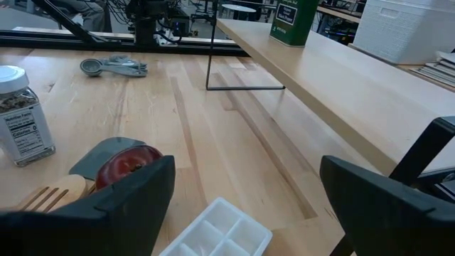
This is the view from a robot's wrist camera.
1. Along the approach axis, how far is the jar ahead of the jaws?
14.1 cm
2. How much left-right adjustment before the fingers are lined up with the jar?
23.7 cm to the left
